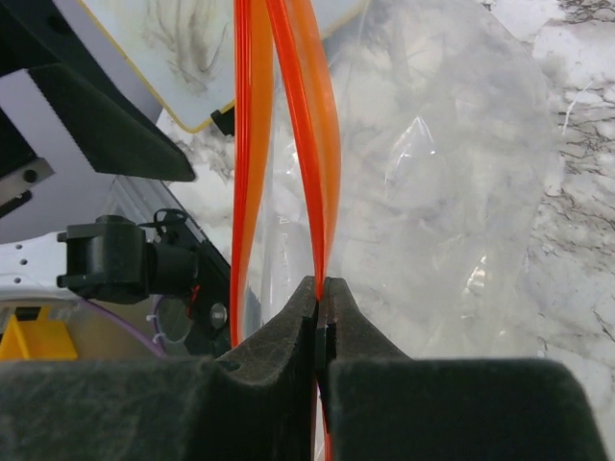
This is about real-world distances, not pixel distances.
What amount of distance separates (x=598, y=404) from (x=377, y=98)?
1.001 feet

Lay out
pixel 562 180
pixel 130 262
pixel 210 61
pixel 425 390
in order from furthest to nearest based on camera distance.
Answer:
pixel 210 61 → pixel 130 262 → pixel 562 180 → pixel 425 390

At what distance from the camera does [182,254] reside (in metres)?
0.52

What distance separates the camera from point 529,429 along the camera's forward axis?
0.03 meters

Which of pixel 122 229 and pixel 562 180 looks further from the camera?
pixel 122 229

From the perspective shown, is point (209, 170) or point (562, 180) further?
point (209, 170)

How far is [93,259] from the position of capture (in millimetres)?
435

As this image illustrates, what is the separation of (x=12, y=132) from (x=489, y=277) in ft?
0.99

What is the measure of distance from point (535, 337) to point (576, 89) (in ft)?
0.59

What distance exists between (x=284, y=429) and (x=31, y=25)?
0.605 ft

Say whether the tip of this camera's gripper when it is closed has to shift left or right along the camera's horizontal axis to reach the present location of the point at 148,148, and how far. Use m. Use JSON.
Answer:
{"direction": "left", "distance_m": 0.069}

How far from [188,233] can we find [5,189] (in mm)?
372

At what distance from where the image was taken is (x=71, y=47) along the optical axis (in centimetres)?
17.4

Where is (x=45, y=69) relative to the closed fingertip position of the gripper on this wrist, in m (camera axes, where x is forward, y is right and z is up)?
(0.024, -0.109, 0.083)

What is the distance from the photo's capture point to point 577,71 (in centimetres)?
28.1

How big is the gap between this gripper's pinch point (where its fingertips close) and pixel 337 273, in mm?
254

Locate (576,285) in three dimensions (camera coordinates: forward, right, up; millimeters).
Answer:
(265, 181, -37)

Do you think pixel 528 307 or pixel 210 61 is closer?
pixel 528 307

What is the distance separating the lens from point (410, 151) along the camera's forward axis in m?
0.36

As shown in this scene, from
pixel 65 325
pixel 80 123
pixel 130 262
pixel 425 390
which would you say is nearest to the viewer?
pixel 425 390

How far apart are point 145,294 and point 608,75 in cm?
47.2

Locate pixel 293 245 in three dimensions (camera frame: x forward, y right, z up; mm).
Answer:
(441, -14, -16)

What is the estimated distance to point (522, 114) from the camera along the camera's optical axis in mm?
303

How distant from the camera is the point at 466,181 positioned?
32.6 centimetres

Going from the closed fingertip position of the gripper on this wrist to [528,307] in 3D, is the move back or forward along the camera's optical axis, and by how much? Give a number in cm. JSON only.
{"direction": "forward", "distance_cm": 13.4}

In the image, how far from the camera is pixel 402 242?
0.36m

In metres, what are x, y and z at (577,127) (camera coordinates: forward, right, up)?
(0.276, 0.190, 0.073)
